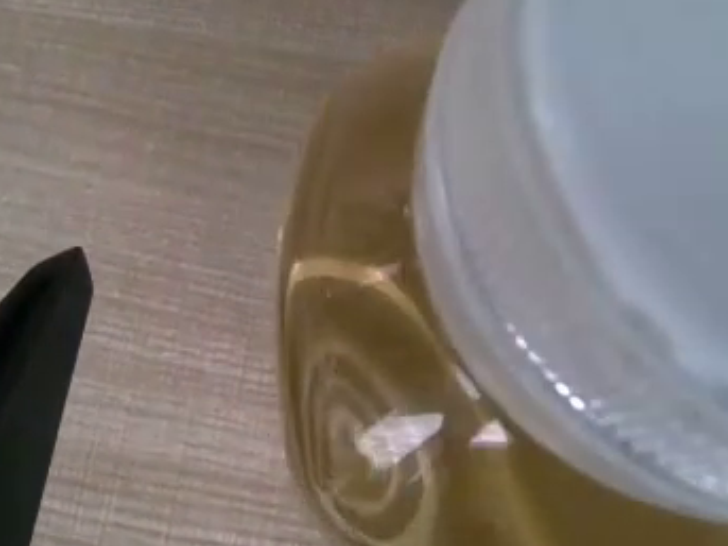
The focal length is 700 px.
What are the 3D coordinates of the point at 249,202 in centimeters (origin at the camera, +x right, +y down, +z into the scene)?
(-3.7, -2.2, 22.1)

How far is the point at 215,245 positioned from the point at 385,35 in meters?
0.10

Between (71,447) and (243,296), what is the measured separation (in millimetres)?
67

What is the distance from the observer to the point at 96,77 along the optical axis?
9.05 inches

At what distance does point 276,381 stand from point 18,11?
0.16m

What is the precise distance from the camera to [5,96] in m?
0.23

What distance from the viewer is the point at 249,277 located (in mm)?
213

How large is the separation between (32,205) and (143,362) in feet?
0.21

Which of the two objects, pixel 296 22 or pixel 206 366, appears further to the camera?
pixel 296 22

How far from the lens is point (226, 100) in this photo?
0.759 ft

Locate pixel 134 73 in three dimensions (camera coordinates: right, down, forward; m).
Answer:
(-0.078, -0.067, 0.232)

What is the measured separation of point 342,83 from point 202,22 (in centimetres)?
5.4

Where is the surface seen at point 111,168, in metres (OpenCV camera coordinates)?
(-0.082, -0.034, 0.220)

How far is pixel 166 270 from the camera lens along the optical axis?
212mm

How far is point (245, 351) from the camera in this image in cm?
20.6

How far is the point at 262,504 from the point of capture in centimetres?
19.4

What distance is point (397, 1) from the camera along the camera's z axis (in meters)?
0.25

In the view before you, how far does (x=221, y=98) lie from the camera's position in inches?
9.11

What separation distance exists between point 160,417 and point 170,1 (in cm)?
14.4

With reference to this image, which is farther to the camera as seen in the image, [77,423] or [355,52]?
[355,52]
